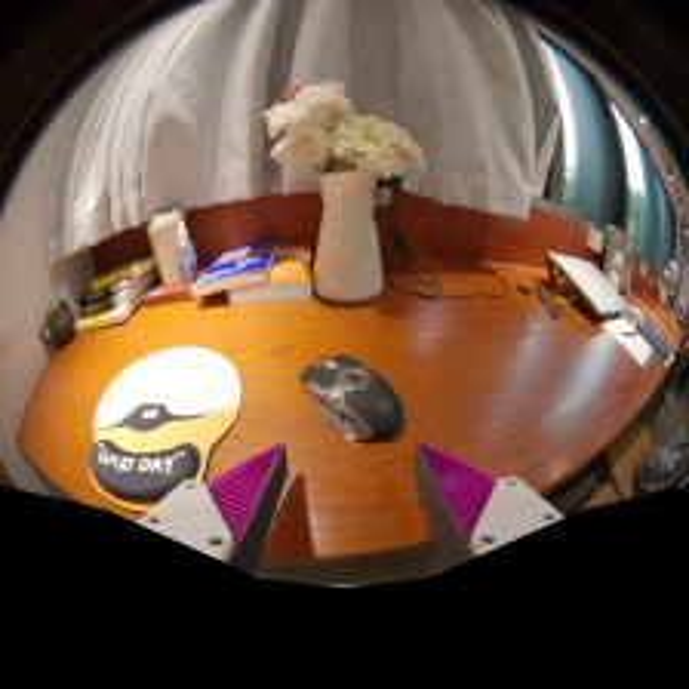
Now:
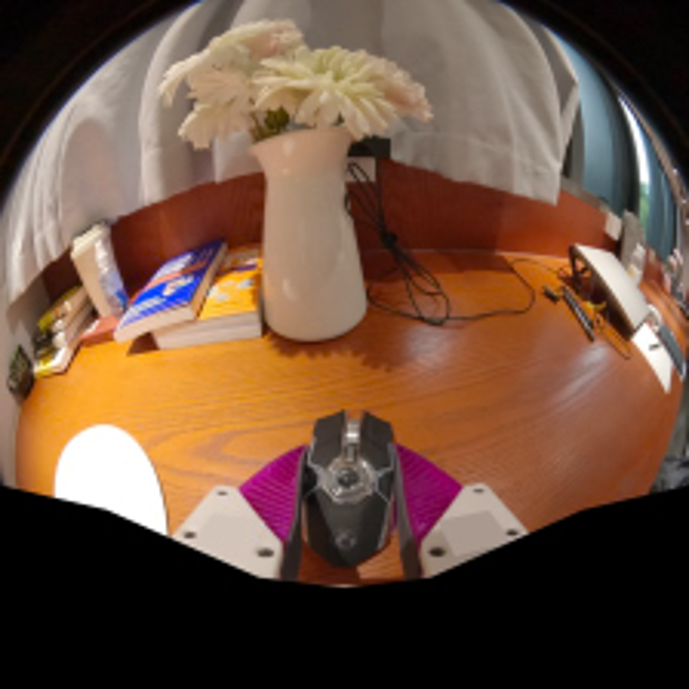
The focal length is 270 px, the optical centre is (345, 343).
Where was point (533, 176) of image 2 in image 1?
[507, 199]
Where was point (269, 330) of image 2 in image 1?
[316, 295]
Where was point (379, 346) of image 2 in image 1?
[391, 307]
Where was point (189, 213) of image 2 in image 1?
[250, 216]
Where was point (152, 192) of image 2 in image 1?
[241, 193]
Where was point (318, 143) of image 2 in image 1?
[360, 178]
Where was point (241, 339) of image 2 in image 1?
[296, 299]
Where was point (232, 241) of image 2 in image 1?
[282, 240]
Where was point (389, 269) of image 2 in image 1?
[399, 264]
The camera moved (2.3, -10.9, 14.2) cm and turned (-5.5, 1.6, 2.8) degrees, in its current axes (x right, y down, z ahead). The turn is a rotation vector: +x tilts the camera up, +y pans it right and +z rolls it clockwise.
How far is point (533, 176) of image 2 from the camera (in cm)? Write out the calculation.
In image 1: (507, 199)
Lens distortion: too large to triangulate
Estimated depth ≈ 29.1 cm
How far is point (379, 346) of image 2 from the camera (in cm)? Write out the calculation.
In image 1: (391, 307)
Lens distortion: small
With the camera's turn undone = (391, 307) rotated by (5.5, -1.6, -2.8) degrees = (382, 278)
Disparity in y = 278 - 346 = -68 px
Pixels from centre = 278 - 343 = -65 px
Depth = (focal length * move down - pixels from centre * move ahead) / disparity = (270 * (-10.9) - (-65) * 14.2) / (-68) = (-2943 - (-923)) / (-68) = -2020 / (-68) = 29.7 cm
